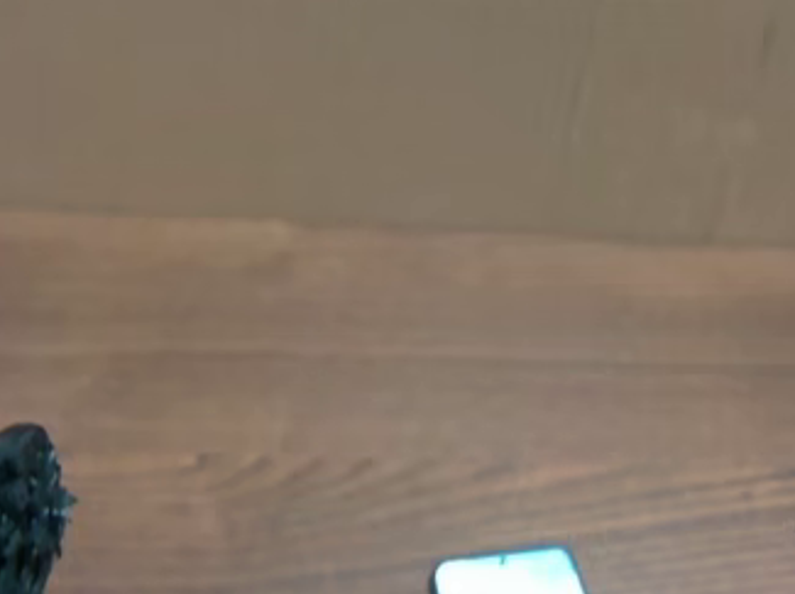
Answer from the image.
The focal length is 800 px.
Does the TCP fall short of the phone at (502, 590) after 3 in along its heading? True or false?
true

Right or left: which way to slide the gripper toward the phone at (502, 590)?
right

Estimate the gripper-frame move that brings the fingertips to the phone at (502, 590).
1.0 in right; 11.0 in down; 7.7 in forward

